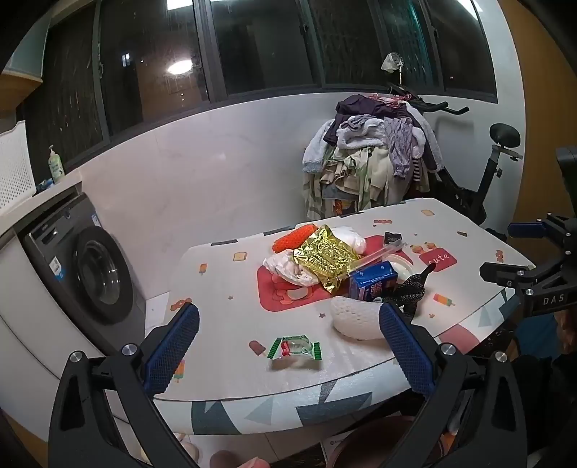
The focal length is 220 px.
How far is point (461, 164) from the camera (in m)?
1.131
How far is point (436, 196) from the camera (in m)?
1.204
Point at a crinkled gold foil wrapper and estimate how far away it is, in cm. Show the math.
Pixel: (323, 254)
Edge pixels: (306, 239), (343, 273)
Apparent size = √((343 - 306)² + (273 - 239)²) = 50 px
Real size ≈ 11.4 cm
Distance from the camera = focal length × real size / apparent size = 220 × 11.4 / 50 = 50.2 cm
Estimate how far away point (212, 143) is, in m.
1.076
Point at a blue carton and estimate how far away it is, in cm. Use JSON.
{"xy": [373, 282], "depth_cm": 35.0}
